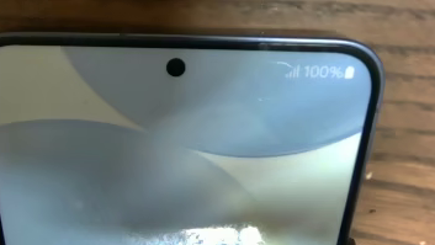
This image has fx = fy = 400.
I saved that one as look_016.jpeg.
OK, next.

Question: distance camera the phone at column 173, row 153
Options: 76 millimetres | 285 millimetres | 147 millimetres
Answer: 76 millimetres

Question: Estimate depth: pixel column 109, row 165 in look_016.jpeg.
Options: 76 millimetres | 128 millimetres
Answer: 76 millimetres

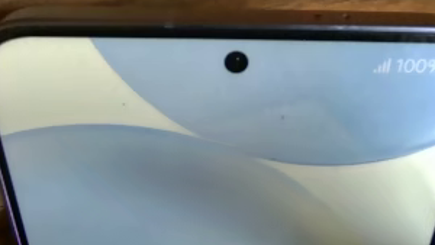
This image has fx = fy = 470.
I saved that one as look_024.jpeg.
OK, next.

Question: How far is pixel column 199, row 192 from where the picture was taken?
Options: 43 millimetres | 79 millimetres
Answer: 79 millimetres

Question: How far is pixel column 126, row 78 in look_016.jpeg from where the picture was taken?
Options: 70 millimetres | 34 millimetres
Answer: 70 millimetres

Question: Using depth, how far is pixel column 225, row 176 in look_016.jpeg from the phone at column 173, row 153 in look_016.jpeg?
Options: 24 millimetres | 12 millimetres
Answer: 12 millimetres

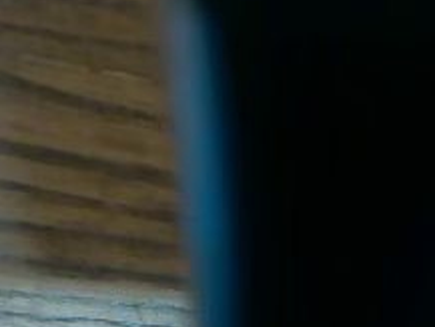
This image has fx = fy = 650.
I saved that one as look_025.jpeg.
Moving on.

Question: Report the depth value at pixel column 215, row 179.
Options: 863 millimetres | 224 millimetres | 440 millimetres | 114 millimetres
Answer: 114 millimetres

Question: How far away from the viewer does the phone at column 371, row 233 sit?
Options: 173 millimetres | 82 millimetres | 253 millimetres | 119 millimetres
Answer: 119 millimetres

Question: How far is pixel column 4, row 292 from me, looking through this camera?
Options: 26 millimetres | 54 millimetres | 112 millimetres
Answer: 112 millimetres

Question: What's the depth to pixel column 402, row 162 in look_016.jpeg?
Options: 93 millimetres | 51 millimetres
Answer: 93 millimetres

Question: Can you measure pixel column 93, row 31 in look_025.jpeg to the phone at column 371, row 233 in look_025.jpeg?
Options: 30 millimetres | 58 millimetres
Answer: 58 millimetres

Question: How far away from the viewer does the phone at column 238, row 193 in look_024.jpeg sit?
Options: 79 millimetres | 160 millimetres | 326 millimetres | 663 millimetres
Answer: 79 millimetres

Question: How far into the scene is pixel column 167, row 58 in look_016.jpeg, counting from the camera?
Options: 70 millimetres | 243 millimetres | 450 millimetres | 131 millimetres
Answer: 70 millimetres

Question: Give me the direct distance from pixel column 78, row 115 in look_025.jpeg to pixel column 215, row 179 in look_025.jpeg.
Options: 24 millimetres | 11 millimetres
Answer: 24 millimetres

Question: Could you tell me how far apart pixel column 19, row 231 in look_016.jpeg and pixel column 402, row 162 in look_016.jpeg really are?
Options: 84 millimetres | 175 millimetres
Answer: 84 millimetres

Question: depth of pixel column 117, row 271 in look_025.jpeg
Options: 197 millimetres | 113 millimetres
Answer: 113 millimetres

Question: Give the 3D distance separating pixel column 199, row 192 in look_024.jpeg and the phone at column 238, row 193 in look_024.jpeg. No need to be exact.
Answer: 7 millimetres.

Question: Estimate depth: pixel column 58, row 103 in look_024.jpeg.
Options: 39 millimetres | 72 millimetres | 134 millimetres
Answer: 72 millimetres

